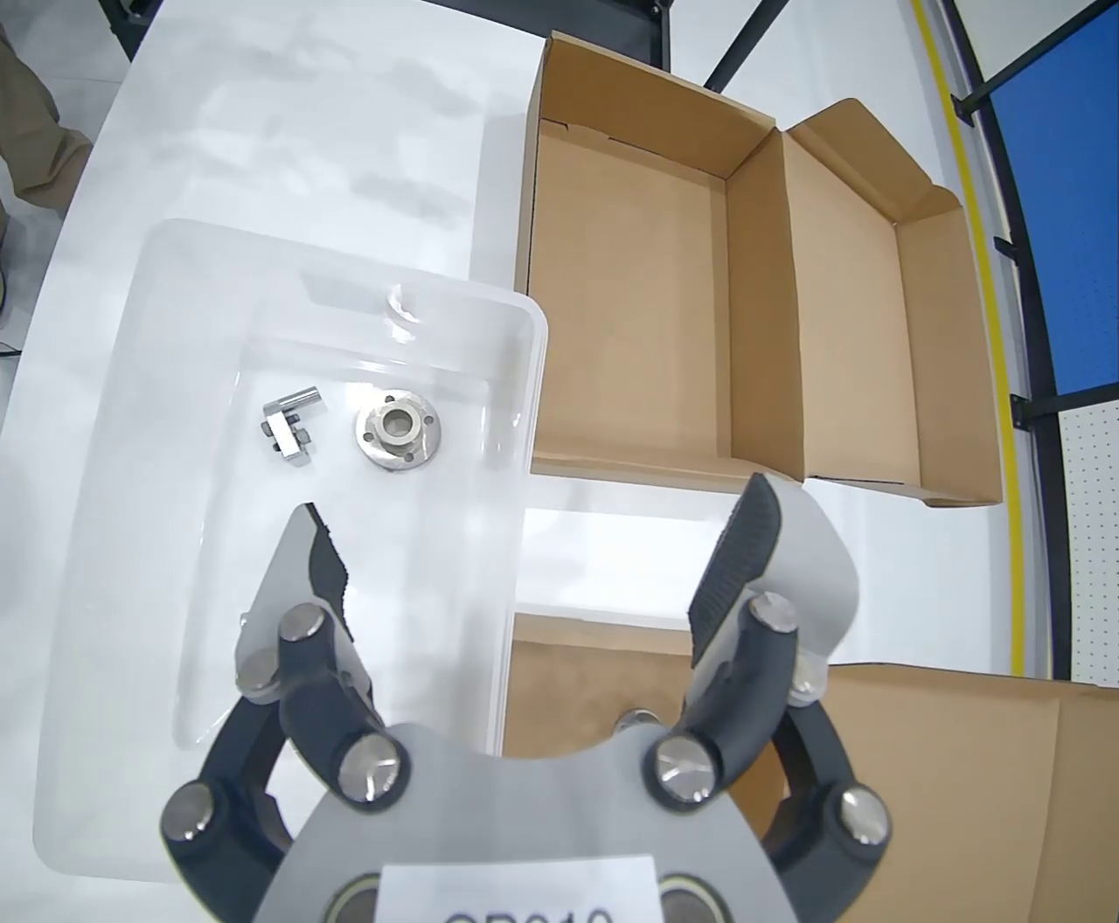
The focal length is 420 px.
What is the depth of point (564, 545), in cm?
31.9
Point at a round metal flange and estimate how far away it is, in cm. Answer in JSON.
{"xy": [398, 431], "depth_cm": 29.0}
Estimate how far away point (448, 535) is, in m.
0.296
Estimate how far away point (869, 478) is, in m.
0.346
